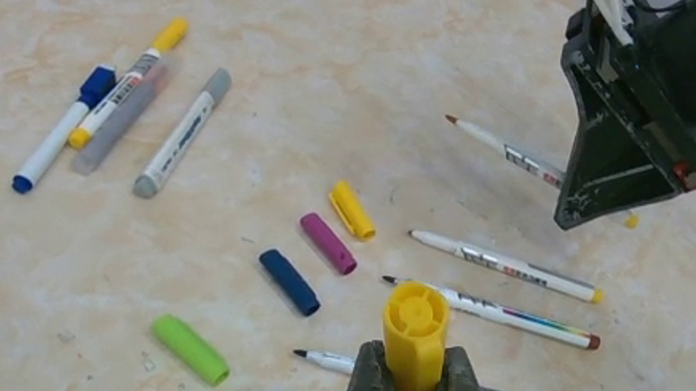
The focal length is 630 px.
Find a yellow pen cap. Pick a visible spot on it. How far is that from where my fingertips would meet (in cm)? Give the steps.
Where the fingertips would meet: pixel (422, 362), depth: about 14.9 cm
Yellow pen cap: pixel (417, 326), depth: about 11.5 cm
Forward = object depth - fingertip depth = 11.5 - 14.9 = -3.4 cm
Right of the fingertips: about -0.1 cm
Down from the fingertips: about -1.1 cm
Distance = sqrt(forward^2 + right^2 + down^2) = sqrt((-3.4)^2 + (-0.1)^2 + (-1.1)^2) = 3.6 cm
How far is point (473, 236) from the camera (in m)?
0.408
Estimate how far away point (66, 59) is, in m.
0.396
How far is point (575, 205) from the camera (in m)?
0.379
